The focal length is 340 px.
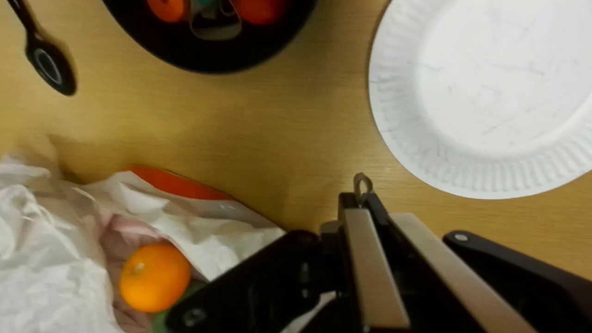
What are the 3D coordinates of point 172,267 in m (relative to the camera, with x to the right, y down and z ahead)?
(-0.135, 0.107, 0.366)

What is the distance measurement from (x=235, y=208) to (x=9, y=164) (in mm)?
232

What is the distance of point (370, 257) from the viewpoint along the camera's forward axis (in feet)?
0.328

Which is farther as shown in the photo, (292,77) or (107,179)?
(107,179)

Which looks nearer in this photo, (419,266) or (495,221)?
(419,266)

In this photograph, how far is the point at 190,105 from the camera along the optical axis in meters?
0.341

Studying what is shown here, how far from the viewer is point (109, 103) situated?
35.2 cm

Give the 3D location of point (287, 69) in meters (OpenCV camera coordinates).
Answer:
(-0.010, -0.092, 0.313)

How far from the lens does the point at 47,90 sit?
0.354 meters

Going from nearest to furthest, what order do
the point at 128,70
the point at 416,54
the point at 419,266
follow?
the point at 419,266
the point at 416,54
the point at 128,70

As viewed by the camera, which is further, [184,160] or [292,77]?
[184,160]

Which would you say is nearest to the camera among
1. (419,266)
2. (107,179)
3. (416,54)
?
(419,266)

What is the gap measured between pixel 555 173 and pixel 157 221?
364 mm

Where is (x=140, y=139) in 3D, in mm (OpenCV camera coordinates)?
(-169, -31, 365)

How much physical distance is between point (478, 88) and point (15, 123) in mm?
478

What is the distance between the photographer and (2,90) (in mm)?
361

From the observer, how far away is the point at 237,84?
32.5 cm

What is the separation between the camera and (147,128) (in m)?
0.358

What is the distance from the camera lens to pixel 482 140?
0.316 m

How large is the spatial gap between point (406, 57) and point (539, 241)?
244mm

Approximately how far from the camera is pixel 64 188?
36.6 centimetres

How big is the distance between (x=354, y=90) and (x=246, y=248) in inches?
6.69

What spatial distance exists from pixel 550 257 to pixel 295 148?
29.5 centimetres
